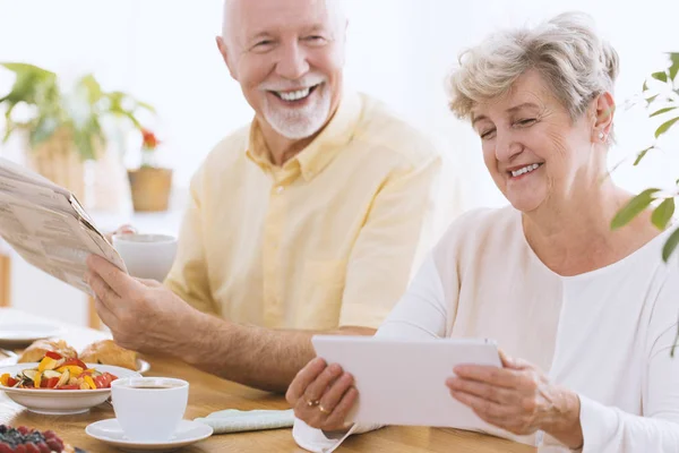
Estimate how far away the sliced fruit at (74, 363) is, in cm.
238.2
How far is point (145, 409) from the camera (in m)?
2.16
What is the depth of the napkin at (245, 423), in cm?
230.0
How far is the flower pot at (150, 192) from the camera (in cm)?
491.3
